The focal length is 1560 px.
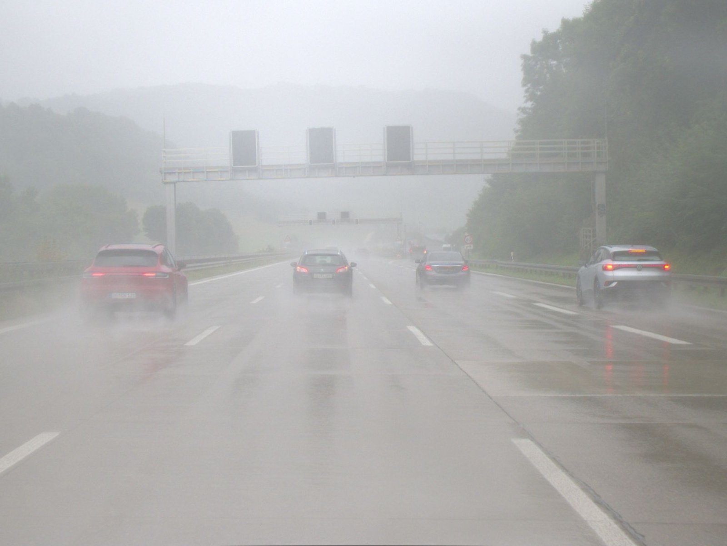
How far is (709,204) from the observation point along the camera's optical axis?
56.9m

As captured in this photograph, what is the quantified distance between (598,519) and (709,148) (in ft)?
161

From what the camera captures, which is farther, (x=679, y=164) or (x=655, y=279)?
(x=679, y=164)

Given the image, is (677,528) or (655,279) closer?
(677,528)

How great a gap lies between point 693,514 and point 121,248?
19.7m

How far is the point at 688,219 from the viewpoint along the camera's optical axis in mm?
61646

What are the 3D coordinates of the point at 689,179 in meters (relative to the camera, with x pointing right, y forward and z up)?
(12.02, 57.54, 3.42)

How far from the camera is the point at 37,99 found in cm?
2761

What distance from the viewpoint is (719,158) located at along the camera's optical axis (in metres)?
56.6

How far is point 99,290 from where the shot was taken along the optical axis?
2784 centimetres

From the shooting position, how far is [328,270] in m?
44.9

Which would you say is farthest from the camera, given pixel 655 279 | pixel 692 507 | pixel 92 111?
pixel 655 279

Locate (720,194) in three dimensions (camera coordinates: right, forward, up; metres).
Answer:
(13.01, 56.92, 2.84)

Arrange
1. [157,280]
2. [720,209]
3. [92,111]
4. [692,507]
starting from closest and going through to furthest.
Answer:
[692,507], [92,111], [157,280], [720,209]

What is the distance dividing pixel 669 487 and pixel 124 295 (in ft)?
68.0

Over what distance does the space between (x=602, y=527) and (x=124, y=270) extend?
22228 millimetres

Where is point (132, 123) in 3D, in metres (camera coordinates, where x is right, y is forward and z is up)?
(-4.15, 27.87, 2.66)

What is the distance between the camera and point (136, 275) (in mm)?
30086

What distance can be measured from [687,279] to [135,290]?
14115 millimetres

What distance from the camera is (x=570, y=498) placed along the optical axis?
9.67 meters

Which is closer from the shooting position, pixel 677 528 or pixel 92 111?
pixel 677 528

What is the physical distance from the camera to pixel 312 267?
1766 inches

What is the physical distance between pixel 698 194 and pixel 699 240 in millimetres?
1862
